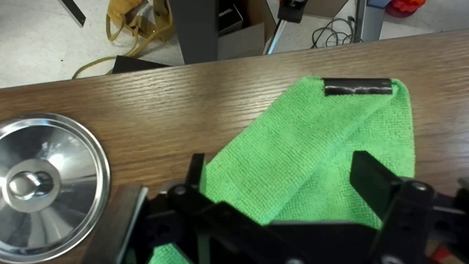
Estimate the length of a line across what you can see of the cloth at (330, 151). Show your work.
Physical size ~ 13.7 cm
Endpoints: (223, 148), (414, 154)
Size in pixels = sqrt((414 - 223)**2 + (154 - 148)**2) = 191 px
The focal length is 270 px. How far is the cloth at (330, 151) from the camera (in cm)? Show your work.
Depth = focal length * physical size / size in pixels = 270 * 13.7 / 191 = 19.4 cm
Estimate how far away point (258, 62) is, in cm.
21.2
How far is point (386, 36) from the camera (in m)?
1.00
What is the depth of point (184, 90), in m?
0.21
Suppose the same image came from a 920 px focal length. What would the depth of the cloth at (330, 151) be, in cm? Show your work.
Depth = focal length * physical size / size in pixels = 920 * 13.7 / 191 = 66.0 cm
